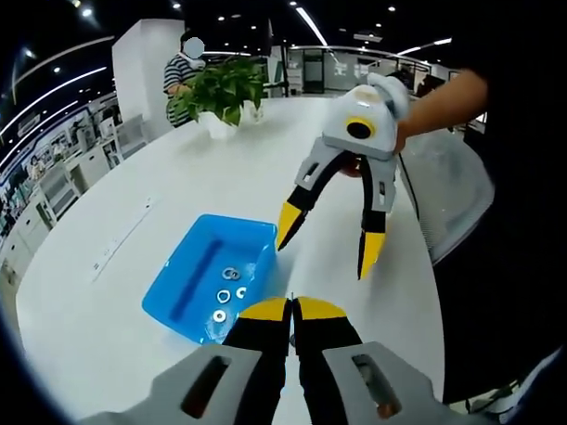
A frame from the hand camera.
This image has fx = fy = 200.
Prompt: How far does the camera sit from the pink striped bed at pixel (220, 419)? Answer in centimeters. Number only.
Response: not in this picture

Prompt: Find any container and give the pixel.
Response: (199, 278)

